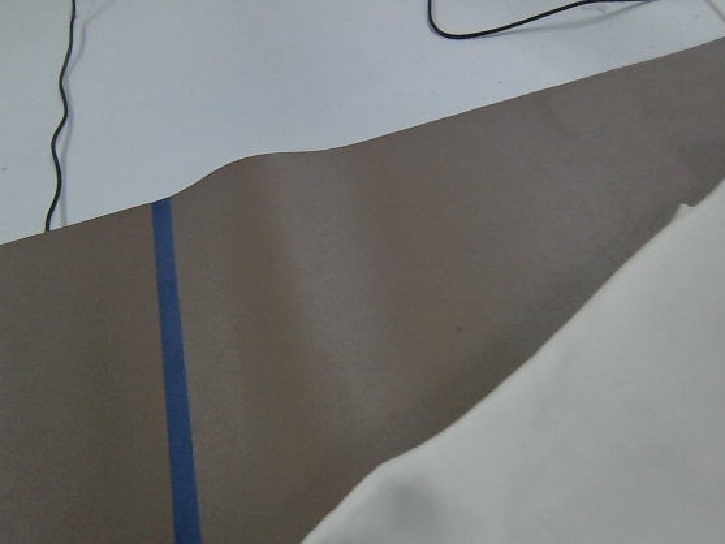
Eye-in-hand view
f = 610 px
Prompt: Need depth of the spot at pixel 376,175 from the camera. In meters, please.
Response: The spot at pixel 376,175 sits about 0.317 m away.

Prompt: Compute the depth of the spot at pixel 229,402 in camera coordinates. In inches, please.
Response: Its depth is about 10.1 in.

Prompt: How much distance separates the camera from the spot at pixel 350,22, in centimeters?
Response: The camera is 40.3 cm from the spot at pixel 350,22.

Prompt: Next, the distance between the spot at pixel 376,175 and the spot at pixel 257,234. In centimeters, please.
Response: It's about 7.0 cm.

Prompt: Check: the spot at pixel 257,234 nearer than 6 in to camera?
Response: Nope.

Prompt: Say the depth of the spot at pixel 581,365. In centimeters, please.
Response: Roughly 24.3 cm.

